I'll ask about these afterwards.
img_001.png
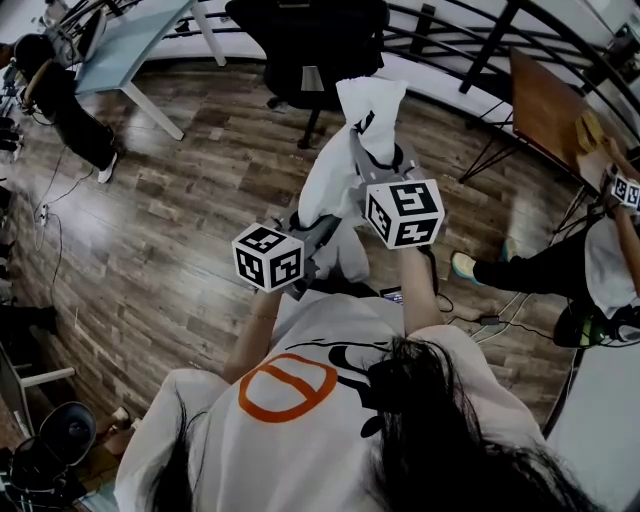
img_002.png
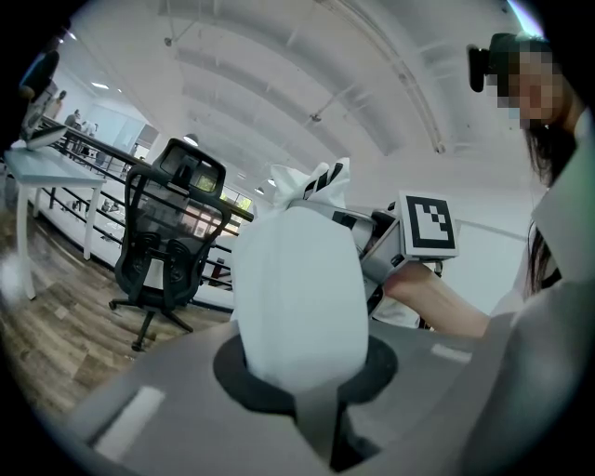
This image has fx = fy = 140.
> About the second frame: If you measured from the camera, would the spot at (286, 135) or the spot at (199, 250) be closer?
the spot at (199, 250)
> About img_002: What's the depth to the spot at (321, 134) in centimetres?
about 327 cm
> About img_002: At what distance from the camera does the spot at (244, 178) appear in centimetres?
about 688 cm
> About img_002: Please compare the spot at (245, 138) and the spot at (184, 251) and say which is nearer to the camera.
the spot at (184, 251)
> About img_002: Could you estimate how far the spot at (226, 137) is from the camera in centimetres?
about 449 cm
